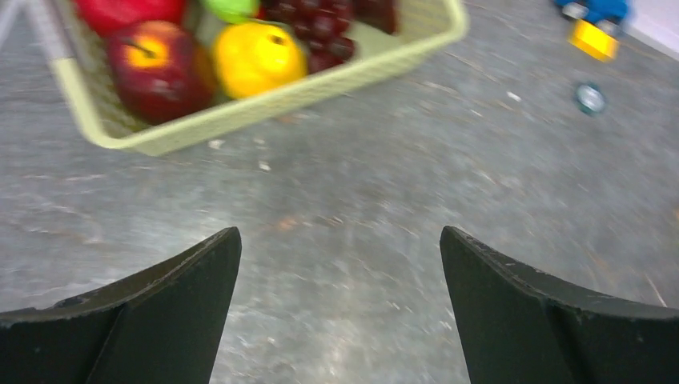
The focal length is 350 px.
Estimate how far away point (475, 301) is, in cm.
11.1
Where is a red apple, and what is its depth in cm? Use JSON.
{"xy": [157, 68], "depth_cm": 22.6}
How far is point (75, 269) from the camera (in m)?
0.279
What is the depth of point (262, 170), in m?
0.320
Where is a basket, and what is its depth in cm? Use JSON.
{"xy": [265, 104], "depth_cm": 25.1}
